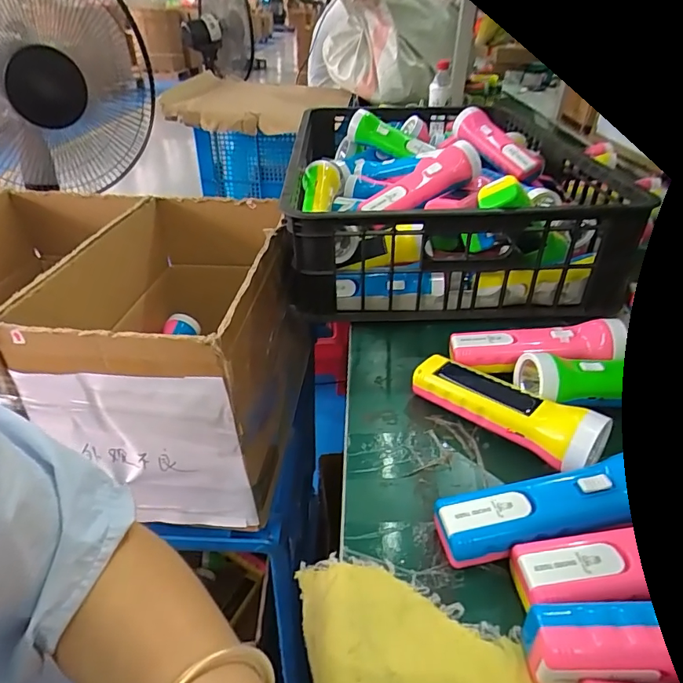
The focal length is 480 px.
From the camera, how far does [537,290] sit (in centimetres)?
53.8

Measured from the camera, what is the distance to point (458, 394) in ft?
1.355

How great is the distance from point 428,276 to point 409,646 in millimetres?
365

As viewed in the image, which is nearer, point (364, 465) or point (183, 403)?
point (364, 465)

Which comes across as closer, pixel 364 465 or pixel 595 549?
pixel 595 549

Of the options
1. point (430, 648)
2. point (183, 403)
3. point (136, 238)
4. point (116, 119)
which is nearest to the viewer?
point (430, 648)

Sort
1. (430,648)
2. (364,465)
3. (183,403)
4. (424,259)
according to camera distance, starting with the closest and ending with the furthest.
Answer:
(430,648) → (364,465) → (183,403) → (424,259)

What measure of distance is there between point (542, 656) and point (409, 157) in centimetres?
63.6

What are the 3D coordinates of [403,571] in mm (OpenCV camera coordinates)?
(42, 153, 318)

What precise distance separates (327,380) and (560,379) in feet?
3.253

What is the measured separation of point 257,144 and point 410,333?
109.8 centimetres

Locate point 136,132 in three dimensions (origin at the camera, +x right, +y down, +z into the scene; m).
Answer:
(-0.428, -0.436, 0.992)

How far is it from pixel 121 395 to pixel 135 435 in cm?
4.8

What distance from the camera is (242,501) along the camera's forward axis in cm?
50.4

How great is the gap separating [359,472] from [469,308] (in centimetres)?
26.1

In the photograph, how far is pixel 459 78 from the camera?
1.371 m

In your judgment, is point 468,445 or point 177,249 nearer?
point 468,445

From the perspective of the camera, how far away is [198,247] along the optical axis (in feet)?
2.396

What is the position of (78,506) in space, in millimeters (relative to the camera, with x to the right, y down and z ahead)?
(-140, 88, 253)

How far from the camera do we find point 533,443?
1.223ft

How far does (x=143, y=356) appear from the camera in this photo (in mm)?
407

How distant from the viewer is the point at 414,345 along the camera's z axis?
0.529 metres

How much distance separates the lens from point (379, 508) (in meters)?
0.360
